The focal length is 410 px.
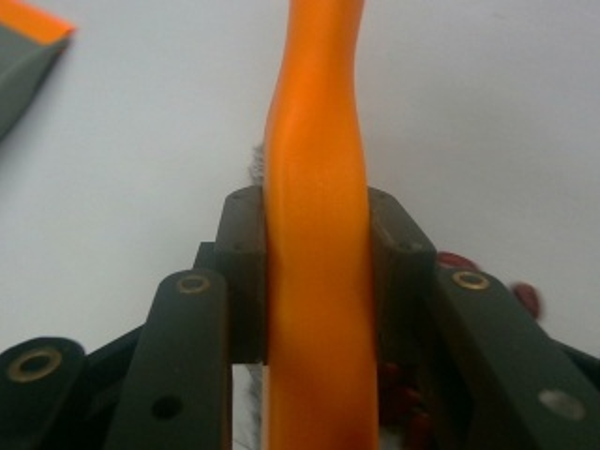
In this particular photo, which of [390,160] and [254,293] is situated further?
[390,160]

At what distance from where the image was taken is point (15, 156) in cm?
20.5

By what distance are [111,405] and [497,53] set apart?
15.0cm

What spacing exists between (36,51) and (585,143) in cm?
23.4

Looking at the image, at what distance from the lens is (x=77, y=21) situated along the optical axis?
0.20 metres

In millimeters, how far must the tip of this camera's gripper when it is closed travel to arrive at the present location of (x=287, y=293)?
32

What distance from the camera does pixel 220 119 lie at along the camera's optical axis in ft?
0.56

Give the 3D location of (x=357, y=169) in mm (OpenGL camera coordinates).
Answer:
(12, 12, -87)

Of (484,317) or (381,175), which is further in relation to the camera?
(381,175)

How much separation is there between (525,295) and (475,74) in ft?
0.24

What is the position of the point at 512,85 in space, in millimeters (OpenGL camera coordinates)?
(69, 46, -137)

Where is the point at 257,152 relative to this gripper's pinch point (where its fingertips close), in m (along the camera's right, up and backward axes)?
(-0.019, 0.035, -0.048)

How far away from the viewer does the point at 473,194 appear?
13.5cm

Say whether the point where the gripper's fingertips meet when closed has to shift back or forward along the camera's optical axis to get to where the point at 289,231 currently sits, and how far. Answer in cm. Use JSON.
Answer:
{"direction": "back", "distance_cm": 2.9}

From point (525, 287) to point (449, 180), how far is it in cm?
4.0

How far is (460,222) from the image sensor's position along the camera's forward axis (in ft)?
0.45

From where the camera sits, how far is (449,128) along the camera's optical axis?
14.1 cm

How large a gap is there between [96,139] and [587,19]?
19.7cm

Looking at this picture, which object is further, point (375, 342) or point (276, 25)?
point (276, 25)

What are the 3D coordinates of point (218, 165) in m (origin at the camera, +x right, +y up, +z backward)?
(-0.034, 0.024, -0.166)

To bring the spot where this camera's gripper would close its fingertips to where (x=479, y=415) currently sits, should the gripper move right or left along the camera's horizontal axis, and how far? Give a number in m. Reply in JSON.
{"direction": "right", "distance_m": 0.022}

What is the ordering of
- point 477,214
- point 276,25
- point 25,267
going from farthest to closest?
point 25,267 → point 276,25 → point 477,214

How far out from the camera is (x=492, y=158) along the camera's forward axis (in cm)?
13.5

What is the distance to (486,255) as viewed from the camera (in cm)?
13.2

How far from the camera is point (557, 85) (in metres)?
0.13

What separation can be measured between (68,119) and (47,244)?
6.3 centimetres

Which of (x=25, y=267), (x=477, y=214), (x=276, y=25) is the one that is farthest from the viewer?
(x=25, y=267)
